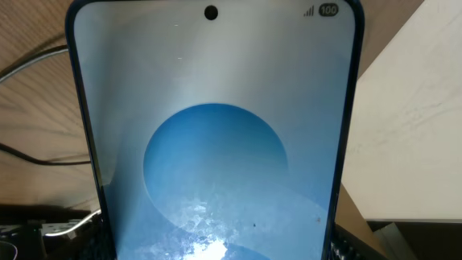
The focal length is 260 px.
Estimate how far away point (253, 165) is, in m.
0.079
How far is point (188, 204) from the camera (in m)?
0.084
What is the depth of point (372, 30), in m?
0.412
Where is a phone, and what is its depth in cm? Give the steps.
Position in the image: (215, 80)
Opposite edges: (88, 144), (345, 144)
Size in pixels = 345 - 88 = 257 px
True size ≈ 7.7 cm
Depth = focal length × true size / size in pixels = 260 × 7.7 / 257 = 7.8 cm
